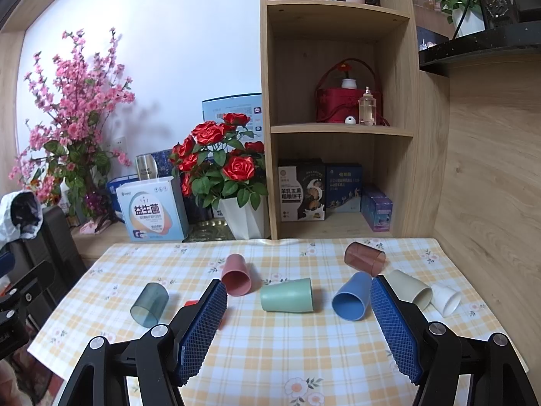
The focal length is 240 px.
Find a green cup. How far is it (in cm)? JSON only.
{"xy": [292, 297], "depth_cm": 45.3}
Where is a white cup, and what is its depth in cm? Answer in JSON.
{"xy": [446, 298], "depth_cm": 41.3}
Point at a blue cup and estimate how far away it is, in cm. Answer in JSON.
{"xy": [346, 302], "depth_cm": 48.0}
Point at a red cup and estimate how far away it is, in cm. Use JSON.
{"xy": [234, 283], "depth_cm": 54.9}
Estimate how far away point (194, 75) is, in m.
0.81
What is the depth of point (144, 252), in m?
0.70
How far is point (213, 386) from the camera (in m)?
0.32
